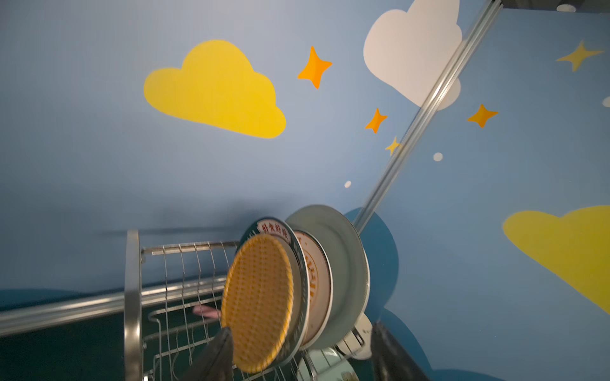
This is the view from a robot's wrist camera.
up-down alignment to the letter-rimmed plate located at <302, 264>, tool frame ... down 9.9 centimetres
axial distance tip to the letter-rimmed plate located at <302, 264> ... 16.1 centimetres
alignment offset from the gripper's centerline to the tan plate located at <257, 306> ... left 5.8 centimetres; down 16.2 centimetres
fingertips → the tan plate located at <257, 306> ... 23.0 centimetres
